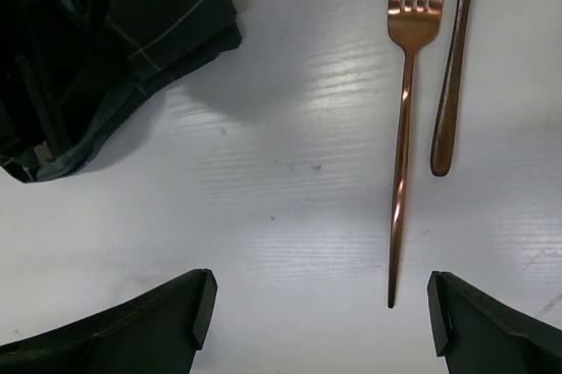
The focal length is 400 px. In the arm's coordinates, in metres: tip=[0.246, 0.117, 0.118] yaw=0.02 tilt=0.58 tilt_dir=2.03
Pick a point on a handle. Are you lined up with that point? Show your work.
Handle: at (400, 188)
Spot straight below the gripper: (374, 202)
Offset right in the picture ≈ 0.015 m
Offset up in the picture ≈ 0.011 m
Picture right, in the arm's axes = (cos(yaw), sin(yaw)) = (cos(0.02), sin(0.02)) = (1.000, 0.020)
Picture up, in the arm's axes = (-sin(yaw), cos(yaw)) = (-0.020, 1.000)
Move = offset right · picture right + offset up · picture up = 0.015 · (1.000, 0.020) + 0.011 · (-0.020, 1.000) = (0.015, 0.011) m
Goal = tip + move = (0.246, 0.117) + (0.015, 0.011) = (0.261, 0.128) m
Length of the move = √(0.015² + 0.011²) = 0.019 m
Lined up (within 0.02 m)? 0.019 < 0.02, so yes
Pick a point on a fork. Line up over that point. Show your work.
Fork: at (413, 6)
Spot straight below the gripper: (374, 202)
Offset right in the picture ≈ 0.017 m
Offset up in the picture ≈ 0.106 m
Picture right, in the arm's axes = (cos(yaw), sin(yaw)) = (cos(0.02), sin(0.02)) = (1.000, 0.020)
Picture up, in the arm's axes = (-sin(yaw), cos(yaw)) = (-0.020, 1.000)
Move = offset right · picture right + offset up · picture up = 0.017 · (1.000, 0.020) + 0.106 · (-0.020, 1.000) = (0.015, 0.106) m
Goal = tip + move = (0.246, 0.117) + (0.015, 0.106) = (0.261, 0.223) m
Length of the move = √(0.015² + 0.106²) = 0.107 m
Lined up before the move (within 0.02 m)? 0.107 ≥ 0.02, so no
